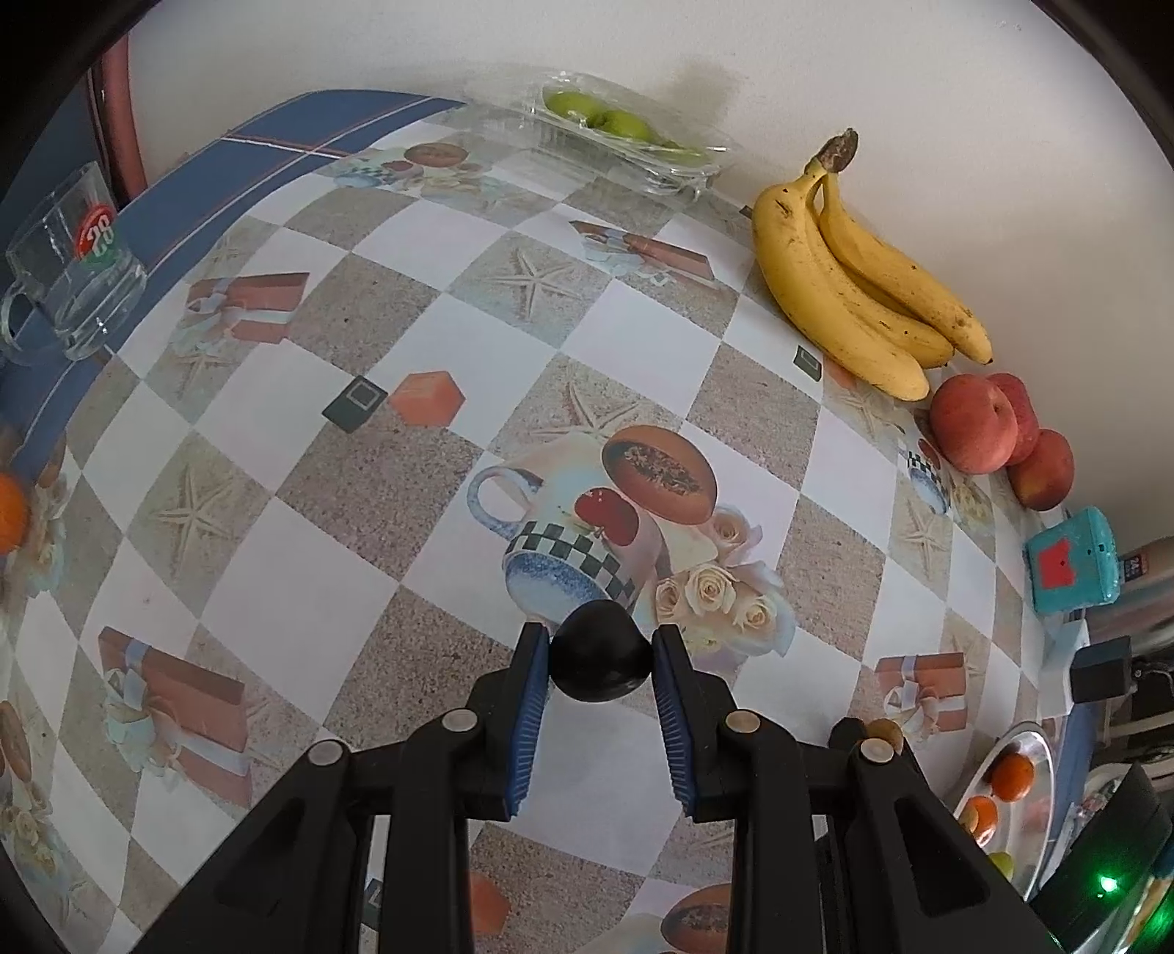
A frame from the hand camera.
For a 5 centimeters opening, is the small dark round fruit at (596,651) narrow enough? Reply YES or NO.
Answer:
YES
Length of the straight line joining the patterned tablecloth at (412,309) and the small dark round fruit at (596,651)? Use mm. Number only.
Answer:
174
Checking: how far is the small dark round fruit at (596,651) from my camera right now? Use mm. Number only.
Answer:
113
